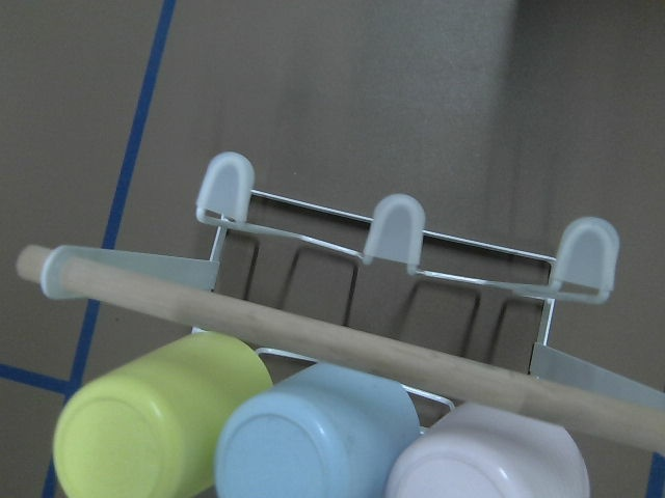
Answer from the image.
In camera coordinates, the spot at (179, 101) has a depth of 36 centimetres.
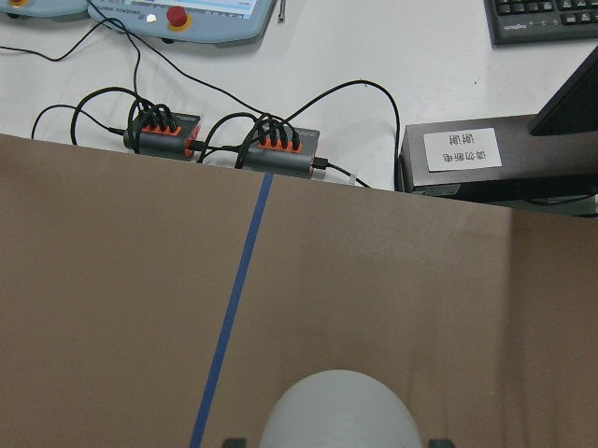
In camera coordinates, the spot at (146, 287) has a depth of 45 centimetres.
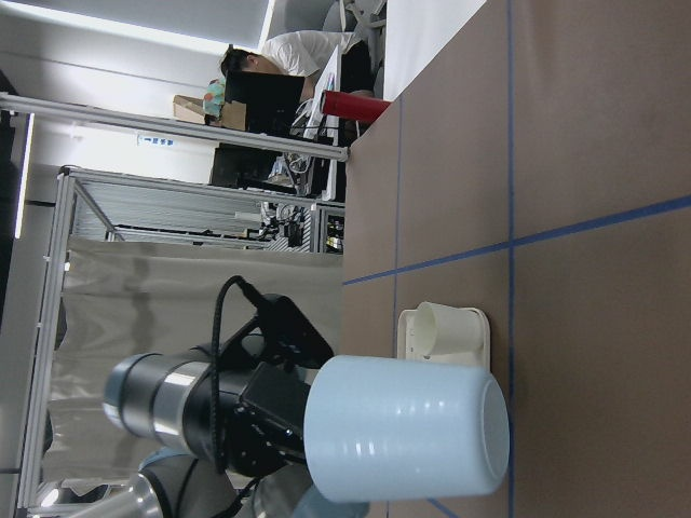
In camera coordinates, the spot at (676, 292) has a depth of 44 centimetres.
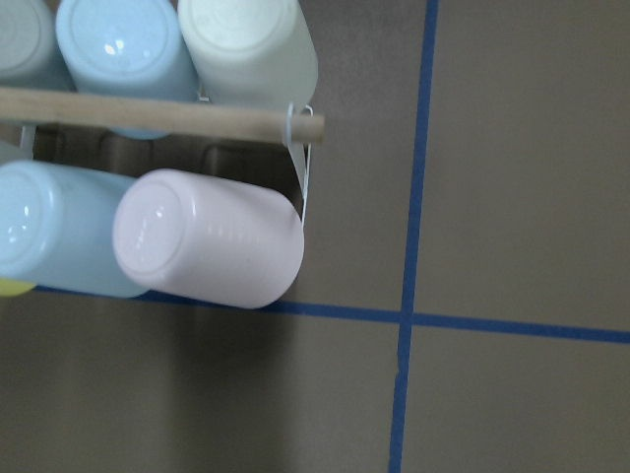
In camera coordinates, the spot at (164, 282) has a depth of 21 centimetres.
